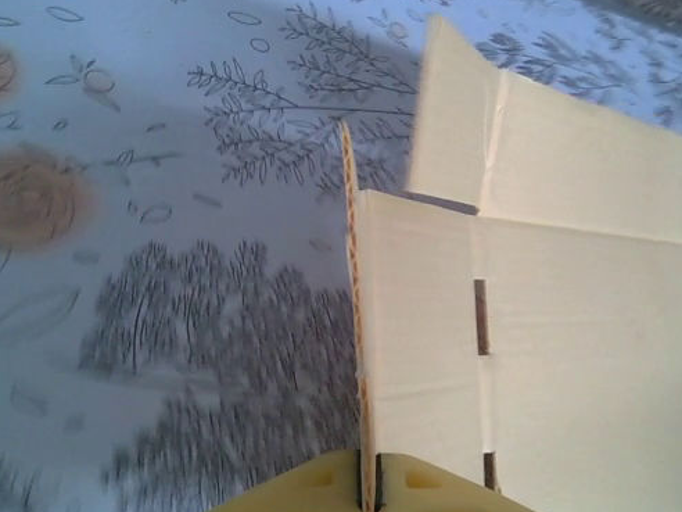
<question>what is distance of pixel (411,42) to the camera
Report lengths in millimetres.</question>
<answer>about 224 mm</answer>
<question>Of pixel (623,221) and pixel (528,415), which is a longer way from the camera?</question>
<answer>pixel (623,221)</answer>
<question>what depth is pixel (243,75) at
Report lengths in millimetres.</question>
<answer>about 184 mm</answer>
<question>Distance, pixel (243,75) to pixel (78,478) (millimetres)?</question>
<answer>about 130 mm</answer>
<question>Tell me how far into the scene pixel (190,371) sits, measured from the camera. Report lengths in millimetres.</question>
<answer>about 143 mm</answer>
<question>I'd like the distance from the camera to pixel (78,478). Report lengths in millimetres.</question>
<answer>about 124 mm</answer>
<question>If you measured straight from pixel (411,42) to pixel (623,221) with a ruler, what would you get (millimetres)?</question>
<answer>about 111 mm</answer>
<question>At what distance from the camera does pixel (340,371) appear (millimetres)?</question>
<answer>about 159 mm</answer>
